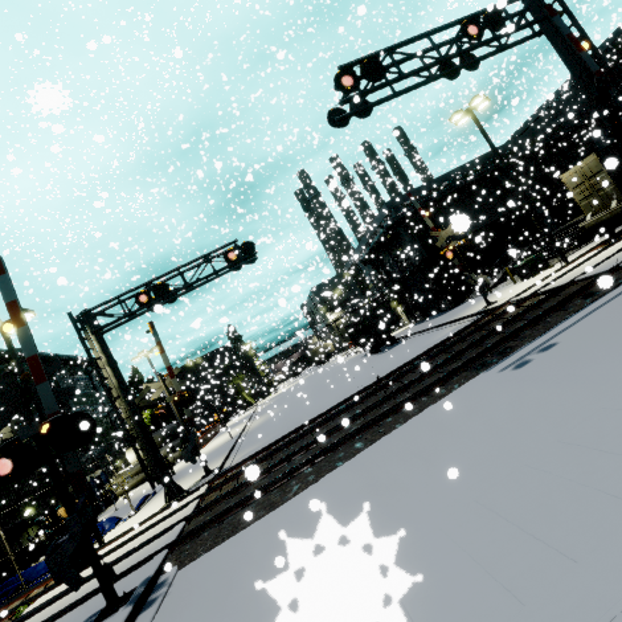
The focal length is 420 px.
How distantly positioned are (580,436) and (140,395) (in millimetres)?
17851

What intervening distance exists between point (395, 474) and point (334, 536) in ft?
26.2

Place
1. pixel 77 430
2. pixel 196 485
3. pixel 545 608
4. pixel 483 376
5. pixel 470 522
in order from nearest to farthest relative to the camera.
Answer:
pixel 545 608 < pixel 470 522 < pixel 77 430 < pixel 483 376 < pixel 196 485

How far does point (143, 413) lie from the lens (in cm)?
7624

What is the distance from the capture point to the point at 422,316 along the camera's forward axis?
141 feet

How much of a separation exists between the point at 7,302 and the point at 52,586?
10.2 metres

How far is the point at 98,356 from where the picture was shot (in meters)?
19.3

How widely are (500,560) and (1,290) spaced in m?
10.3

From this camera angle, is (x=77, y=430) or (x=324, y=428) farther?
(x=324, y=428)

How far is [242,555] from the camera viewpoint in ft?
27.4

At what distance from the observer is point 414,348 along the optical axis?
25.1 metres

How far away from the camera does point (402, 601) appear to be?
4.40 meters

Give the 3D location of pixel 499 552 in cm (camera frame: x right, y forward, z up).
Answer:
(188, 421, -238)

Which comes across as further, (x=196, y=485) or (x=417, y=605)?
(x=196, y=485)

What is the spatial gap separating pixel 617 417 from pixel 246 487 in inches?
409

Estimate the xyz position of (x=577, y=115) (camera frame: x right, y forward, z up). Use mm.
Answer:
(25948, 38423, 19001)

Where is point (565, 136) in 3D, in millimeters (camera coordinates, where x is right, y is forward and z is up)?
(23969, 37327, 16383)

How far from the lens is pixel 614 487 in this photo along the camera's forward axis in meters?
4.09

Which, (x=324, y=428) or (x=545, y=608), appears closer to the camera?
(x=545, y=608)

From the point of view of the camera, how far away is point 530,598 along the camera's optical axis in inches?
137

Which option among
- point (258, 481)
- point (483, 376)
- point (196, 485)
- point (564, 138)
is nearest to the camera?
point (483, 376)

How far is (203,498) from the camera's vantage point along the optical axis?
49.9 ft

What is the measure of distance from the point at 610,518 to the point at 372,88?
10831 mm
